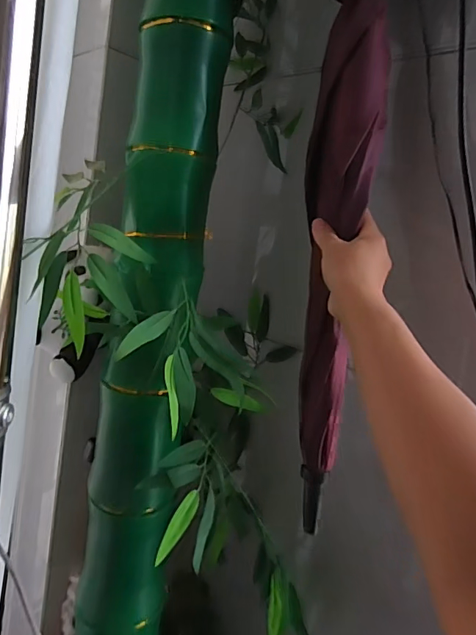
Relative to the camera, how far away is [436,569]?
29.0 cm

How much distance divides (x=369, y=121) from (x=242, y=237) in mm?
426

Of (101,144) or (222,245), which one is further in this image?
(222,245)

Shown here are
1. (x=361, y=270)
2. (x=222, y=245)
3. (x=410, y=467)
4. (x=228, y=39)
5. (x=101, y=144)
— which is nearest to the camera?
(x=410, y=467)

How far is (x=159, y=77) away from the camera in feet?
1.64

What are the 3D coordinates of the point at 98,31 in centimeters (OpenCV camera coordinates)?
(-22.9, -47.0, 65.5)

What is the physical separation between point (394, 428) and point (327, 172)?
259 mm

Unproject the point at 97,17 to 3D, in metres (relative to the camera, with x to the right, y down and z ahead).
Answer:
(-0.228, -0.489, 0.644)

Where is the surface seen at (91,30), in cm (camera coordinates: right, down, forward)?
(-23.8, -46.9, 65.0)

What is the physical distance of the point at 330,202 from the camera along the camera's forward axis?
454 mm

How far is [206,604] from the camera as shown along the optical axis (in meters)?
0.80

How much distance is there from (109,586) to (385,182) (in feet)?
2.21

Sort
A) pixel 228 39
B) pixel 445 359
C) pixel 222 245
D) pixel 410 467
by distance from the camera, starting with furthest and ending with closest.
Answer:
pixel 222 245 → pixel 445 359 → pixel 228 39 → pixel 410 467

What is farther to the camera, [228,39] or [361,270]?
[228,39]

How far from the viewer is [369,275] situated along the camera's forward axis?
404 mm

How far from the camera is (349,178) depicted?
429 mm

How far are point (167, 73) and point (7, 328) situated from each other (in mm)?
394

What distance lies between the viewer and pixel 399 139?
2.050 ft

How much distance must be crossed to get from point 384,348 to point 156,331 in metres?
0.19

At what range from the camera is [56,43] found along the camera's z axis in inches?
15.20

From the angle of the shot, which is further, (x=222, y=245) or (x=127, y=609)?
(x=222, y=245)

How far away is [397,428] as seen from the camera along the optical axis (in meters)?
0.33

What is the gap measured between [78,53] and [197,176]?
13.92 inches
